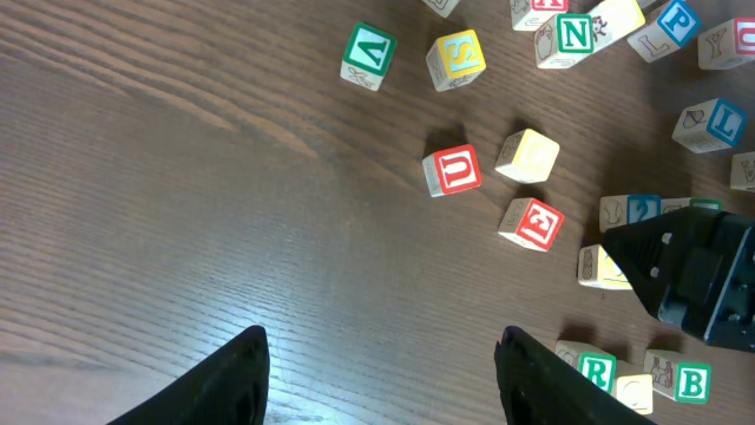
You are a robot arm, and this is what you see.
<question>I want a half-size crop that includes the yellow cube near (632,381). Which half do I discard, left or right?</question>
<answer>Left.</answer>
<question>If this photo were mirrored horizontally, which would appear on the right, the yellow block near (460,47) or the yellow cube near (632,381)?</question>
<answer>The yellow block.</answer>
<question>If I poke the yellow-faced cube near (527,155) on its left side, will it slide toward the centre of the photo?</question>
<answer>No.</answer>
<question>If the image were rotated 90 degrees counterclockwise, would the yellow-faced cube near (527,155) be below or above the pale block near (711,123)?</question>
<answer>Below.</answer>
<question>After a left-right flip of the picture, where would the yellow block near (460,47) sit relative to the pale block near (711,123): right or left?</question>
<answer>Right.</answer>
